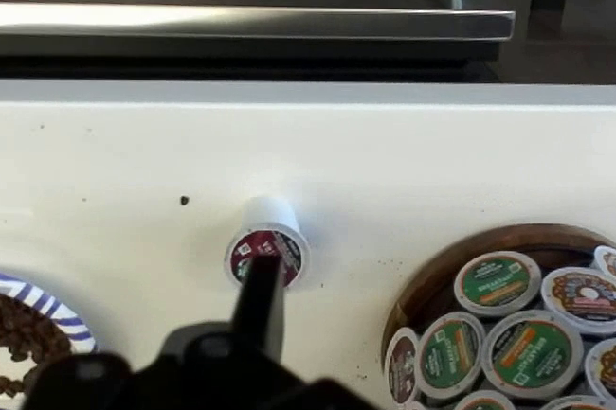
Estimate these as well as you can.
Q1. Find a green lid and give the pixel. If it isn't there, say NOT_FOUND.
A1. (x=532, y=355)

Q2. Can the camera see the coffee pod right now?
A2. yes

